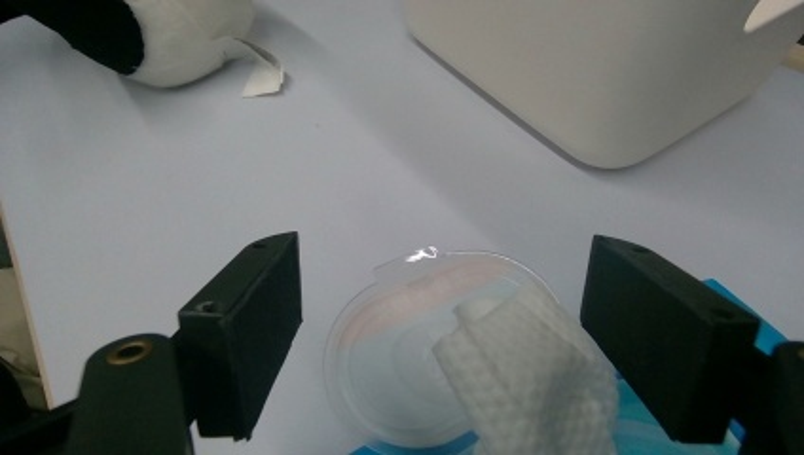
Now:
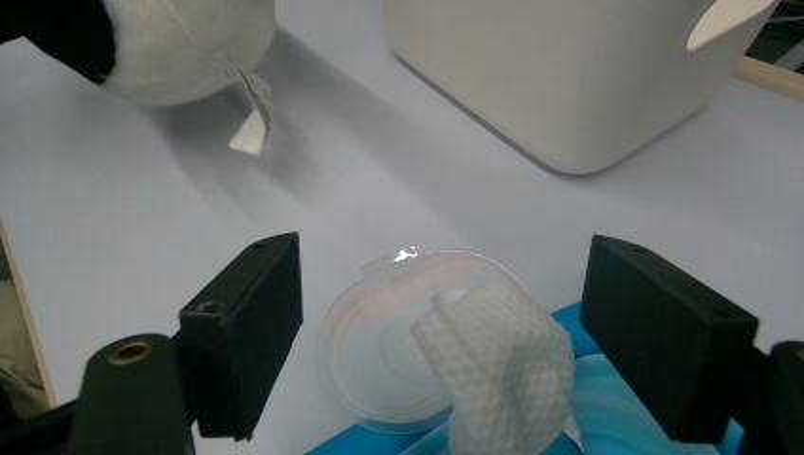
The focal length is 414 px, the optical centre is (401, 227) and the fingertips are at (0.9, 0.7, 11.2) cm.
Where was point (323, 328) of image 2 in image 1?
[332, 336]
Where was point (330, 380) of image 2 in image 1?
[339, 394]
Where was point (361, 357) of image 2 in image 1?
[373, 370]
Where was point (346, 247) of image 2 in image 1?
[357, 244]
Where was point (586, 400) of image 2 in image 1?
[627, 433]
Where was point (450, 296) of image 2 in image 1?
[476, 309]
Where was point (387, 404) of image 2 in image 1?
[401, 425]
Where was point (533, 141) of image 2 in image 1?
[560, 132]
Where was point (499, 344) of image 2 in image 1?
[536, 371]
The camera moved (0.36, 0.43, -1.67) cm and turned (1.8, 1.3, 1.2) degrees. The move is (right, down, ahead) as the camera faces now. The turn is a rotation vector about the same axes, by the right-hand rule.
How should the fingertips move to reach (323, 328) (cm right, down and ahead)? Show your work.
In image 1: (332, 336)
Lens distortion: small
With the camera's turn undone = (332, 336) rotated by (-1.8, -1.3, -1.2) degrees = (324, 352)
Shift in y = 352 - 328 = 24 px
Pixels from centre = 352 - 227 = 125 px
Depth = (focal length * move down - pixels from centre * move ahead) / shift = (414 * 0.43 - 125 * (-1.67)) / 24 = (178.02 - (-208.75)) / 24 = 386.77 / 24 = 16.1 cm
Right of the camera = (x - centre x) * depth / focal length = (323 - 401) * 16.1 / 414 = -3.0 cm
Down from the camera = (y - centre y) * depth / focal length = (328 - 227) * 16.1 / 414 = 3.9 cm
From the fingertips = (right, down, depth) - fingertips = (-3.0, 3.9, 16.1) - (0.9, 0.7, 11.2) = (-3.9, 3.2, 4.9) cm
Would closing now pinch that exact spot? no
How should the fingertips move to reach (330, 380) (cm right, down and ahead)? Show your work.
In image 1: (339, 394)
Lens distortion: small
With the camera's turn undone = (339, 394) rotated by (-1.8, -1.3, -1.2) degrees = (332, 411)
Shift in y = 411 - 380 = 31 px
Pixels from centre = 411 - 227 = 184 px
Depth = (focal length * move down - pixels from centre * move ahead) / shift = (414 * 0.43 - 184 * (-1.67)) / 31 = (178.02 - (-307.28)) / 31 = 485.3 / 31 = 15.7 cm
Right of the camera = (x - centre x) * depth / focal length = (330 - 401) * 15.7 / 414 = -2.7 cm
Down from the camera = (y - centre y) * depth / focal length = (380 - 227) * 15.7 / 414 = 5.8 cm
From the fingertips = (right, down, depth) - fingertips = (-2.7, 5.8, 15.7) - (0.9, 0.7, 11.2) = (-3.6, 5.1, 4.5) cm
Would closing now pinch that exact spot? no
